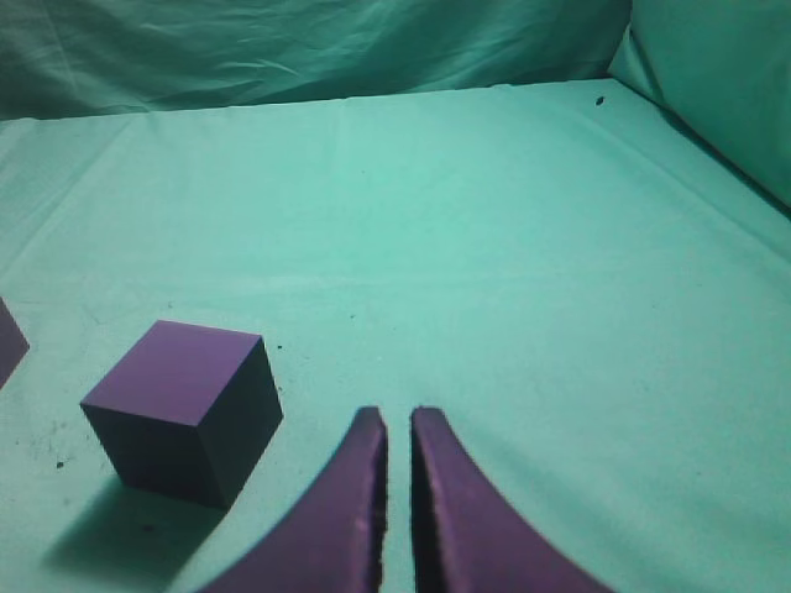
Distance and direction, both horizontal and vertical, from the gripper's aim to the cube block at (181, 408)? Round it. 0.08 m to the left and 0.07 m down in the gripper's frame.
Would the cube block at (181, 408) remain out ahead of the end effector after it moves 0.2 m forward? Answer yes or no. No.
